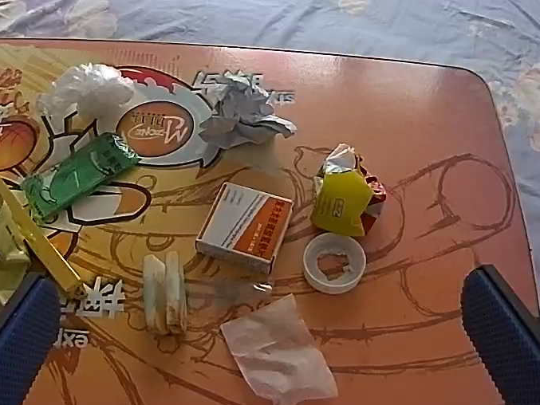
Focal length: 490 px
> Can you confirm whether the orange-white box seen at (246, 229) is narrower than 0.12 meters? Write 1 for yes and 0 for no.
1
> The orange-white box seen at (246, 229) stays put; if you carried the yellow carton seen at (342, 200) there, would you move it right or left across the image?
left
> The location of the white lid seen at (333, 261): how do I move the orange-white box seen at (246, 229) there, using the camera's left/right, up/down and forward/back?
0.056 meters to the right, 0.022 meters down, 0.002 meters forward
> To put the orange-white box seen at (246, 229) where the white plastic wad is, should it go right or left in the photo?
left
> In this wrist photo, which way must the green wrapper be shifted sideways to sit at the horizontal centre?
right
